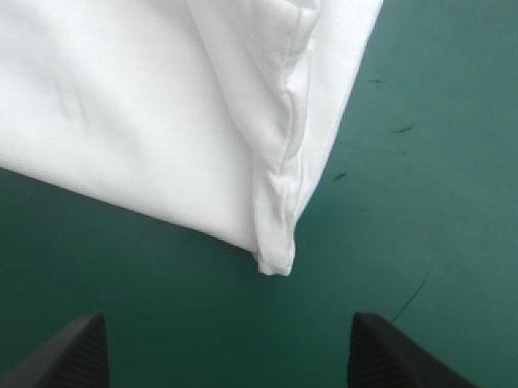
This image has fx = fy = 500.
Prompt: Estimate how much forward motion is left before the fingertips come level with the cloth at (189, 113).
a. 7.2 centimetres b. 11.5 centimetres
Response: b

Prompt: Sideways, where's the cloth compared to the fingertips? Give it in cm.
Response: left by 1.4 centimetres

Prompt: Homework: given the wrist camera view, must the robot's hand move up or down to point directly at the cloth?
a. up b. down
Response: a

